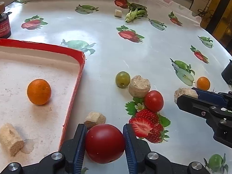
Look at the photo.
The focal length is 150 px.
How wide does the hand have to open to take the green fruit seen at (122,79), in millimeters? approx. 26 millimeters
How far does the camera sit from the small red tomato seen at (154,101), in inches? approx. 8.6 inches
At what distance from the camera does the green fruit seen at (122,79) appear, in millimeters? approx. 239 millimeters
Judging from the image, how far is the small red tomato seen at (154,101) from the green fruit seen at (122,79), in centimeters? approx. 6.1 centimeters
